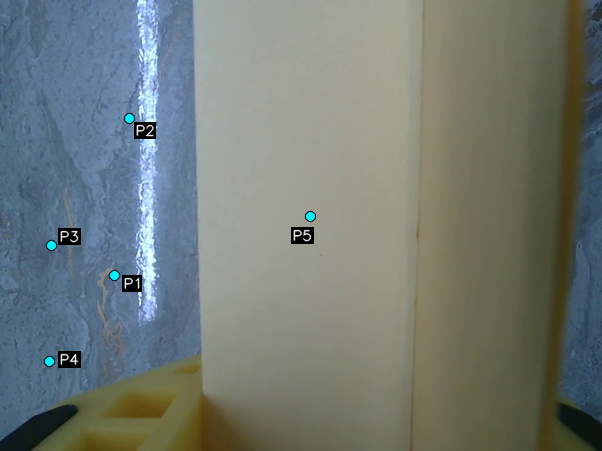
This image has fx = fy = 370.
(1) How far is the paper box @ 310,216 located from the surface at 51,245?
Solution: About 16.4 centimeters
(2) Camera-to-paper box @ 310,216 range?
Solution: About 5.9 centimeters
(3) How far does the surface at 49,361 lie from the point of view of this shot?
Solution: About 17.5 centimeters
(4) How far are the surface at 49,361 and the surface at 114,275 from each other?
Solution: About 5.4 centimeters
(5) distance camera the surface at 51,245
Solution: About 17.1 centimeters
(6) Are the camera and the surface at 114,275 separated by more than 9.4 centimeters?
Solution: Yes
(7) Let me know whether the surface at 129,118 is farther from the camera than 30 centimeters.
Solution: No
